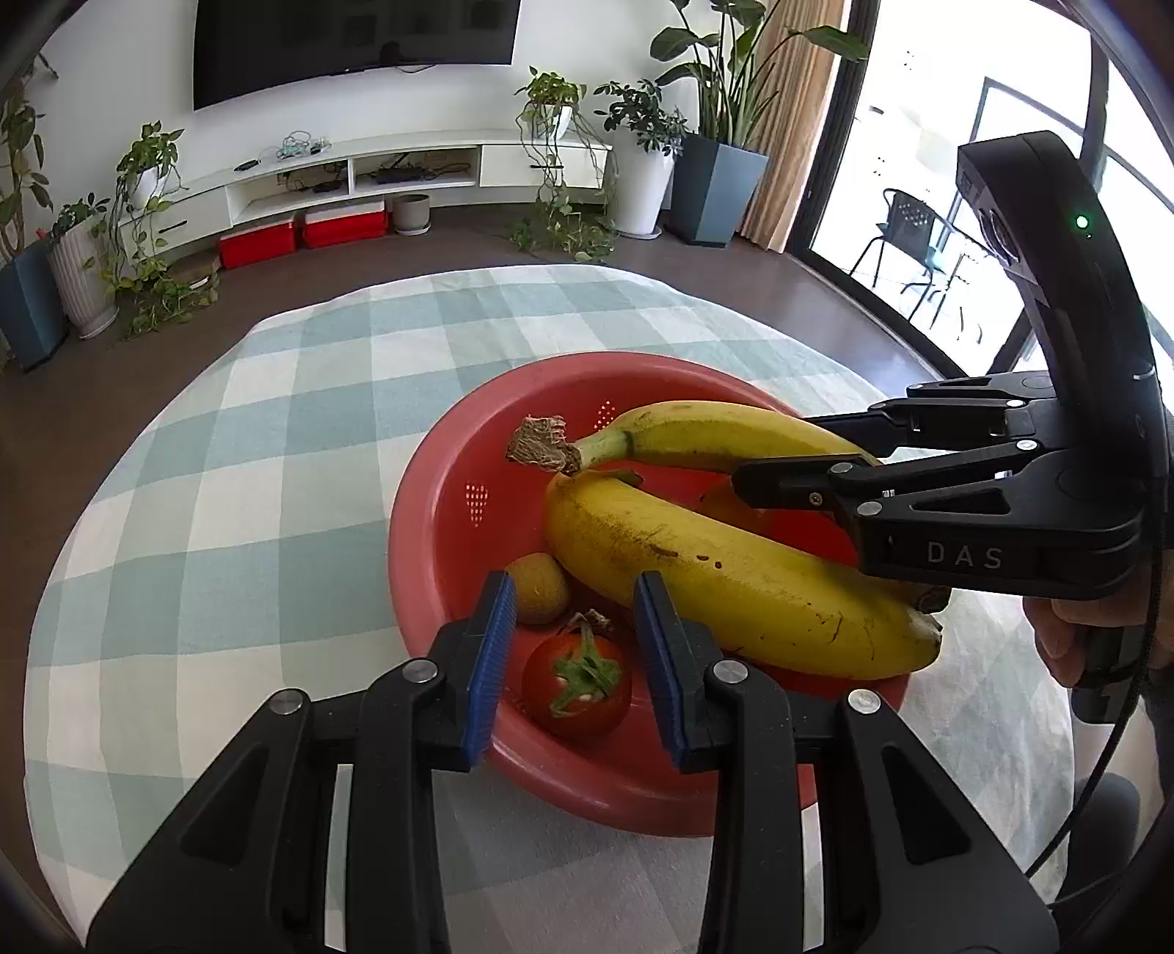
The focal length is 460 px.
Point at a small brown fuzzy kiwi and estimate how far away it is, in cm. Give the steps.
Pixel: (540, 588)
Endpoints: (533, 553), (547, 625)
Apparent span = sqrt((547 - 533)**2 + (625 - 553)**2) = 73 px
True span ~ 2.6 cm
Distance from the camera = focal length * true span / apparent span = 460 * 2.6 / 73 = 16.4 cm
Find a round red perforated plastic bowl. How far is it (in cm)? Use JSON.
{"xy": [441, 514], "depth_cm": 14.1}
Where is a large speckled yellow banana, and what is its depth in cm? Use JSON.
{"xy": [698, 573], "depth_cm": 12.2}
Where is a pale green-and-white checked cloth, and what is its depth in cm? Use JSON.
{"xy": [257, 478], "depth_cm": 19.6}
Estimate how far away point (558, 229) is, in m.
1.572
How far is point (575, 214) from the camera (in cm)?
159.7
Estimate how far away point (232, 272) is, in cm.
131.0
